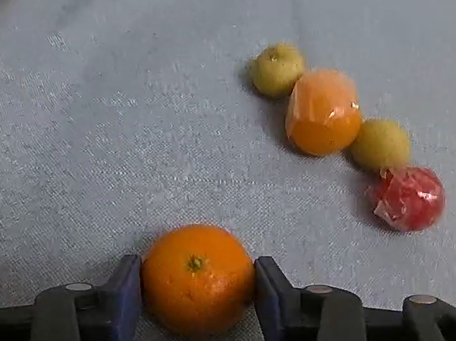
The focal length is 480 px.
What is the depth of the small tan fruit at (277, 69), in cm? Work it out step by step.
Actual size ≈ 2.8 cm
Edge pixels: (257, 89), (299, 50)
Size in the image = √((299 - 257)² + (89 - 50)²) = 57 px
Depth = focal length · actual size / size in the image = 480 · 2.8 / 57 = 23.6 cm
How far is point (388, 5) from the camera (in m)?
0.313
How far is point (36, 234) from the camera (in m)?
0.177
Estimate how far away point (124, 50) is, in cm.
24.4
